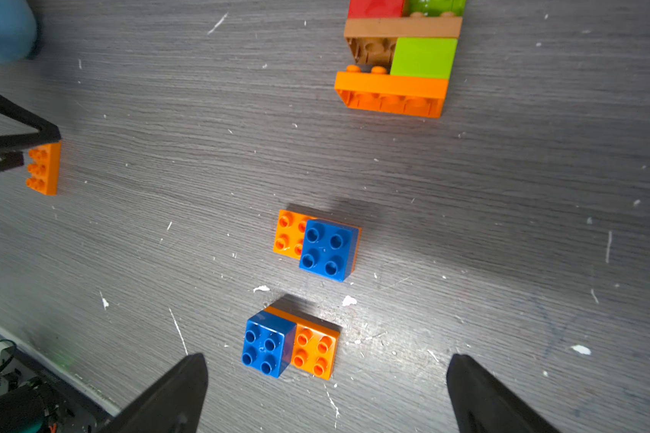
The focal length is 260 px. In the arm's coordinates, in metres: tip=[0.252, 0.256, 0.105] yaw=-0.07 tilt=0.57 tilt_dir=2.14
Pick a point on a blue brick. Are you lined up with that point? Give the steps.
Blue brick: pixel (270, 332)
Spot straight below the gripper: (382, 294)
Error right in the image ≈ -0.073 m
Error up in the image ≈ -0.025 m
Image right, in the arm's axes = (cos(yaw), sin(yaw)) = (cos(-0.07), sin(-0.07)) = (0.998, -0.070)
Image up, in the arm's axes = (-sin(yaw), cos(yaw)) = (0.070, 0.998)
Move = error right · image right + error up · image up = -0.073 · (0.998, -0.070) + (-0.025) · (0.070, 0.998) = (-0.075, -0.020) m
New position = tip + move = (0.252, 0.256) + (-0.075, -0.020) = (0.177, 0.236) m
Distance to move = √((-0.075)² + (-0.020)²) = 0.078 m
Lined up (within 0.02 m)? 0.078 ≥ 0.02, so no
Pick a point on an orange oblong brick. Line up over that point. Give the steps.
Orange oblong brick: pixel (374, 90)
Spot straight below the gripper: (382, 294)
Error right in the image ≈ 0.001 m
Error up in the image ≈ 0.119 m
Image right, in the arm's axes = (cos(yaw), sin(yaw)) = (cos(-0.07), sin(-0.07)) = (0.998, -0.070)
Image up, in the arm's axes = (-sin(yaw), cos(yaw)) = (0.070, 0.998)
Move = error right · image right + error up · image up = 0.001 · (0.998, -0.070) + 0.119 · (0.070, 0.998) = (0.009, 0.119) m
New position = tip + move = (0.252, 0.256) + (0.009, 0.119) = (0.261, 0.375) m
Distance to move = √(0.009² + 0.119²) = 0.119 m
Already lined up (within 0.02 m)? 0.119 ≥ 0.02, so no
